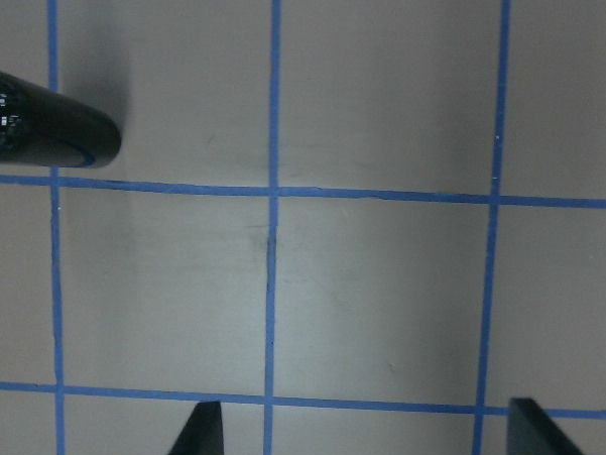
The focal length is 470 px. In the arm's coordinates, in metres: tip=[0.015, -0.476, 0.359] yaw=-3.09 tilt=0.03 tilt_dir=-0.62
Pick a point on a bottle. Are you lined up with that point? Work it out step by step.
Bottle: at (47, 130)
Where the gripper would land: (344, 267)
Gap right in the image ~ -0.244 m
Gap up in the image ~ 0.134 m
Image right, in the arm's axes = (cos(yaw), sin(yaw)) = (cos(-3.09), sin(-3.09)) = (-0.999, -0.052)
Image up, in the arm's axes = (-sin(yaw), cos(yaw)) = (0.052, -0.999)
Move = gap right * image right + gap up * image up = -0.244 * (-0.999, -0.052) + 0.134 * (0.052, -0.999) = (0.251, -0.121) m
New position = tip + move = (0.015, -0.476) + (0.251, -0.121) = (0.266, -0.597) m
Length of the move = sqrt(0.251**2 + (-0.121)**2) = 0.279 m
Lined up (within 0.02 m)? 0.279 >= 0.02, so no
